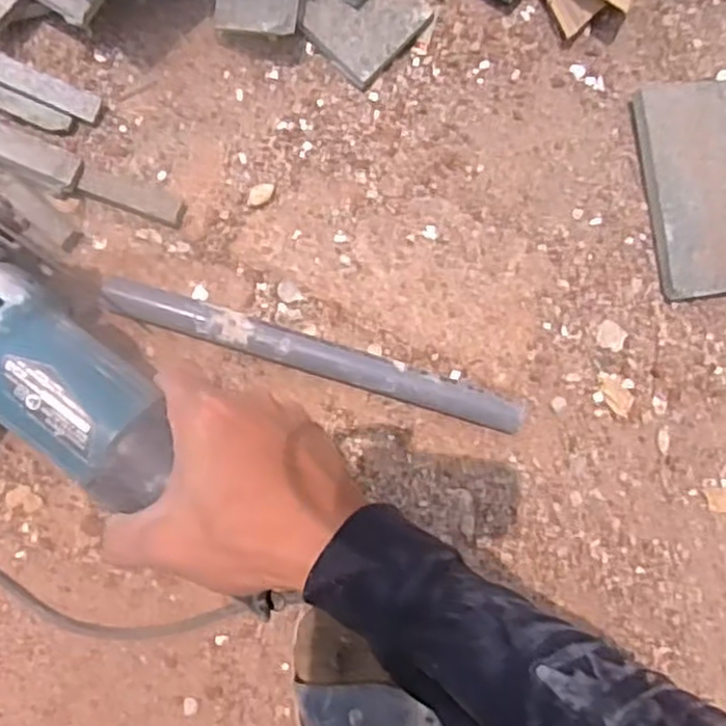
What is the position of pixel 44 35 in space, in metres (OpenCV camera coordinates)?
(-0.212, -0.217, 0.501)

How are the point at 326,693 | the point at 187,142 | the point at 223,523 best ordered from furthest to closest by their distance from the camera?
1. the point at 187,142
2. the point at 326,693
3. the point at 223,523

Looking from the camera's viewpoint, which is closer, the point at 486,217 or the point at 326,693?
the point at 326,693

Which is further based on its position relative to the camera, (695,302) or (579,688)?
(695,302)

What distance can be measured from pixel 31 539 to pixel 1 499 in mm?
32

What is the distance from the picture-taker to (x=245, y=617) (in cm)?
49.1

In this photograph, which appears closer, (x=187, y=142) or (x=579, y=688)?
(x=579, y=688)

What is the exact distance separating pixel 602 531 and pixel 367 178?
27.7 cm

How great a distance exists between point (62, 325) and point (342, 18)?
282 mm

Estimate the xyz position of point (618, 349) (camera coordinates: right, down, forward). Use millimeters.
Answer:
(166, -9, 521)

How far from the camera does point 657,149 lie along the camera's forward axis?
511 millimetres

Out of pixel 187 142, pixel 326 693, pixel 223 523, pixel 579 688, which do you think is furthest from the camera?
pixel 187 142

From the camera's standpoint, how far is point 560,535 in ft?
1.682

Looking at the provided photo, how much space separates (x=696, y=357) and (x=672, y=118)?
15.7 cm

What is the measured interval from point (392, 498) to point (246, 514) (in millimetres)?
214

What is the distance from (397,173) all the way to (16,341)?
27.3 centimetres

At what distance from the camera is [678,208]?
511 millimetres

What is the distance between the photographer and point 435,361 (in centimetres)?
51.0

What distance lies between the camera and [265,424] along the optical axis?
1.085 ft

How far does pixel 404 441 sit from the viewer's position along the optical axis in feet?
1.668

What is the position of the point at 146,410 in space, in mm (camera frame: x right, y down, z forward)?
(-96, 21, 339)

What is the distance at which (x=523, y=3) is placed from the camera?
1.738ft

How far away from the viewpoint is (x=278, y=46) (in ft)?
1.668
